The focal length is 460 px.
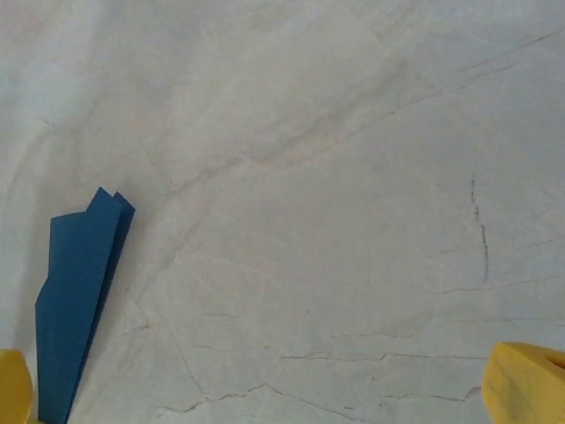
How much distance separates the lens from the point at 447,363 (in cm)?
19.4

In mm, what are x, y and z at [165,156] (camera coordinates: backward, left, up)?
(-286, 75, 36)

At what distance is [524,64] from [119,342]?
0.849ft

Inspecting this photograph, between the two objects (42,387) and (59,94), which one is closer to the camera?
(42,387)

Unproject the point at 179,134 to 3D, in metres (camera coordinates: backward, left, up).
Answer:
(-0.285, 0.065, 0.050)

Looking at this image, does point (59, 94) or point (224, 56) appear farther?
point (59, 94)

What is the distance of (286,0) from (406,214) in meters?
0.150

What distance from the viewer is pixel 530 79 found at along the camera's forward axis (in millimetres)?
202

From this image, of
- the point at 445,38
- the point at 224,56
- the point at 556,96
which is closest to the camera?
the point at 556,96

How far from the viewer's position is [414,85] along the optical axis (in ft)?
0.736

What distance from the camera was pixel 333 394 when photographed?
211 millimetres

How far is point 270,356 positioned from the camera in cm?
22.8

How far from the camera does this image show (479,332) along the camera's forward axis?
0.191 meters

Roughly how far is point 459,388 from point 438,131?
0.363 feet

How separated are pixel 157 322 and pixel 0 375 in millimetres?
184

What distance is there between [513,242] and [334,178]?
8.4 centimetres

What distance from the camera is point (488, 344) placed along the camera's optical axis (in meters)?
0.188

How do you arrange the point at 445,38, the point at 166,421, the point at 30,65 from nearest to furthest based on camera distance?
the point at 445,38
the point at 166,421
the point at 30,65

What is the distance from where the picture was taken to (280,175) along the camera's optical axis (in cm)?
24.6

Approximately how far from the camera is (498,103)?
206 millimetres

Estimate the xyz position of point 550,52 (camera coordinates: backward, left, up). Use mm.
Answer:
(-201, -114, 68)

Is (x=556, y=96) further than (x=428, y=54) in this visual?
No
